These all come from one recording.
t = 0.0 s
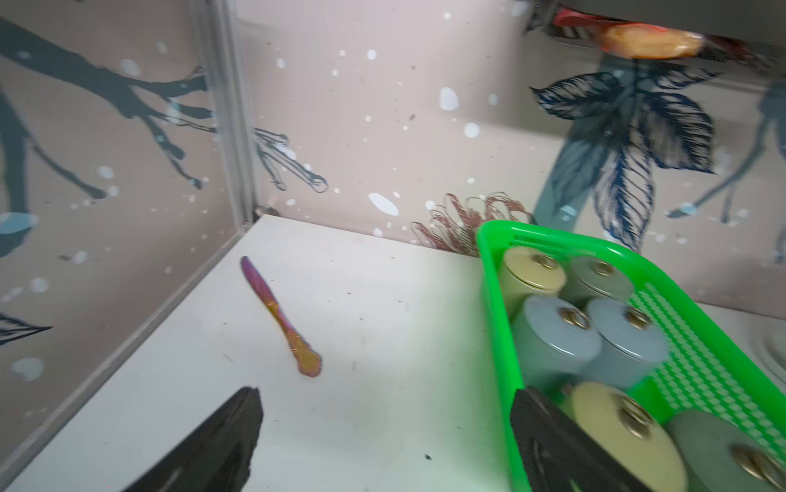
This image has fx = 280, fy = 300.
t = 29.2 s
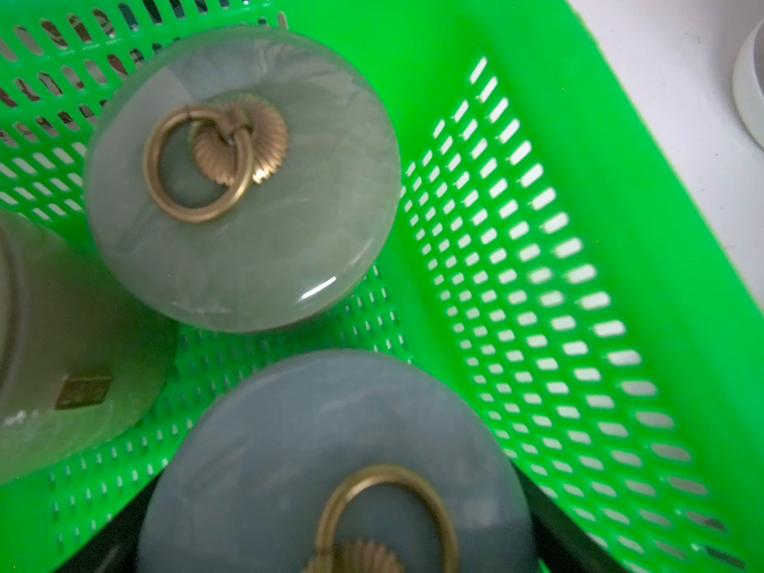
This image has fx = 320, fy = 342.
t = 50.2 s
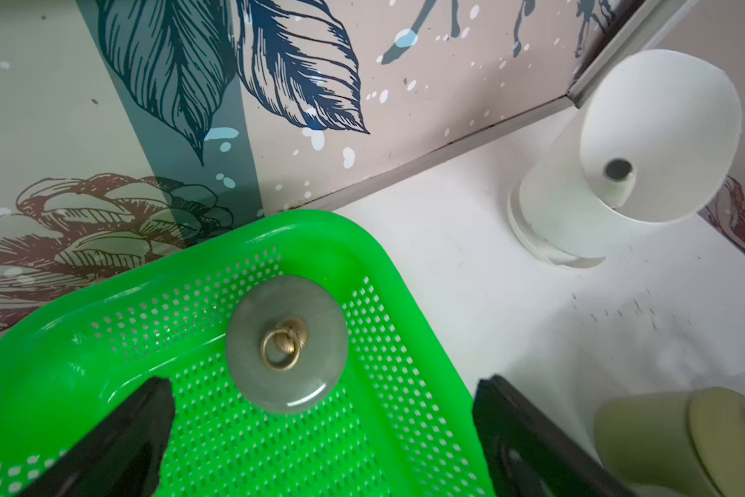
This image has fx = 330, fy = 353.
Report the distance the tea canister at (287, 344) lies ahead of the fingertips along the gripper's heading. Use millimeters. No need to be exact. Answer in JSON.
{"value_mm": 83}
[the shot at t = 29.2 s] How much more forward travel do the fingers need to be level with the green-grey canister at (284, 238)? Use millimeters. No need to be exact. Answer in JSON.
{"value_mm": 6}
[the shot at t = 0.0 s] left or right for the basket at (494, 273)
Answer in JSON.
{"value": "right"}
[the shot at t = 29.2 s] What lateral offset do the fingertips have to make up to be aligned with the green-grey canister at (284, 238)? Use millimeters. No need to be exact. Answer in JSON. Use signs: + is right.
{"right_mm": -13}
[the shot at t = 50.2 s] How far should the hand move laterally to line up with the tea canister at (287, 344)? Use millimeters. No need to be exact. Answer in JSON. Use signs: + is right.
{"right_mm": -23}
